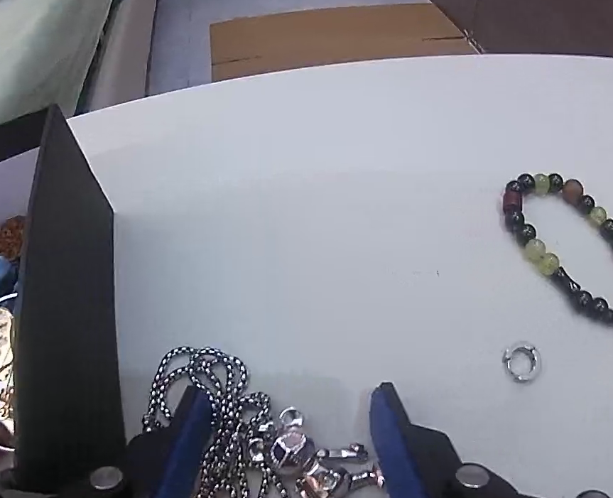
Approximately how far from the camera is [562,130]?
0.19 m

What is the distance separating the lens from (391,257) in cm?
15.4

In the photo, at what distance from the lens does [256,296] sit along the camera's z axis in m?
0.15

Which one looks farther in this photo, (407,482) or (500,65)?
(500,65)

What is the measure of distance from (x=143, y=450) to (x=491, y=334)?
0.368ft

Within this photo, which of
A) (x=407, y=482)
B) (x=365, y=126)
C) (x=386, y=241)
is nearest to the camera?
(x=407, y=482)

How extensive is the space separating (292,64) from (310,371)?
998 millimetres

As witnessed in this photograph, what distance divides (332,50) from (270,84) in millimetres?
919

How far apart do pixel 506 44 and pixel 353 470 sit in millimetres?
1070

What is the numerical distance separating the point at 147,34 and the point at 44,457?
3.393 ft

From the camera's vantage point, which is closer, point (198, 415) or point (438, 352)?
point (198, 415)

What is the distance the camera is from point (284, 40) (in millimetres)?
1073

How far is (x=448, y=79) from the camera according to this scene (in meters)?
0.21

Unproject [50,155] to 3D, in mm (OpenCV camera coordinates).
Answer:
(-74, -29, 110)

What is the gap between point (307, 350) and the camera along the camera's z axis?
0.14 metres

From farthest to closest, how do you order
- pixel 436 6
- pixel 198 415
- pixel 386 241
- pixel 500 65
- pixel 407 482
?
pixel 436 6, pixel 500 65, pixel 386 241, pixel 198 415, pixel 407 482

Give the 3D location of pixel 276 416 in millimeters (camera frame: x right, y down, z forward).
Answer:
(-9, 50, 124)

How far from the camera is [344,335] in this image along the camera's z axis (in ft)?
0.45

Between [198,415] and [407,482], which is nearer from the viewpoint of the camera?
[407,482]

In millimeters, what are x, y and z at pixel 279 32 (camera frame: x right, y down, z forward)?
(-69, -600, 1100)

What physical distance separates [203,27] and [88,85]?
0.77 meters

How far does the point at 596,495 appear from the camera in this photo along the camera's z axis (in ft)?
0.21

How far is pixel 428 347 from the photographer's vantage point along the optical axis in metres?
0.14
